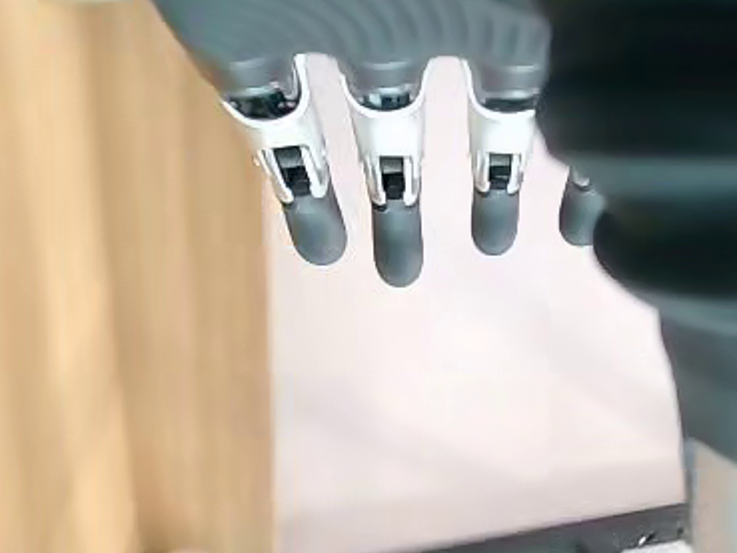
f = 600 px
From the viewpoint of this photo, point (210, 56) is 3.2 inches away.
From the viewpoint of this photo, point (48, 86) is 8.4 inches away.
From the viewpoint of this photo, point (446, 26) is 2.9 inches away.
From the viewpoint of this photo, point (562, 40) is 2.4 inches away.
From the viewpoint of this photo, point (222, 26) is 3.0 inches away.
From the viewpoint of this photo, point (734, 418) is 2.4 inches away.
